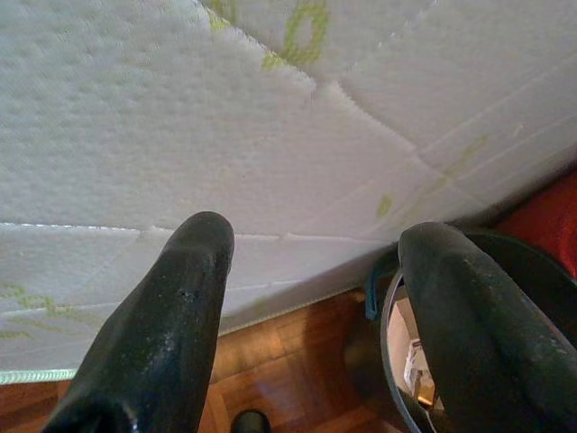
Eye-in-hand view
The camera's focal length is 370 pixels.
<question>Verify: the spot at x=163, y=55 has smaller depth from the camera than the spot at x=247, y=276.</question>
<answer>yep</answer>
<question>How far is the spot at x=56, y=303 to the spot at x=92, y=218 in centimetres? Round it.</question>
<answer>12 centimeters</answer>
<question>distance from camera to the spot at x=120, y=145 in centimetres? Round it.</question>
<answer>13 centimeters</answer>
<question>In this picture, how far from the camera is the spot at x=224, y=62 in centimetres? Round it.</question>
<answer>12 centimeters</answer>
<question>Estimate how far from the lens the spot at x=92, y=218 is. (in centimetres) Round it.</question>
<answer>17 centimeters</answer>
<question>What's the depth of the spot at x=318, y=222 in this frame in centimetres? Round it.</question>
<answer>29 centimeters</answer>
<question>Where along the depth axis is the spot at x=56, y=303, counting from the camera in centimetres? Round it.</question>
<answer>25 centimeters</answer>
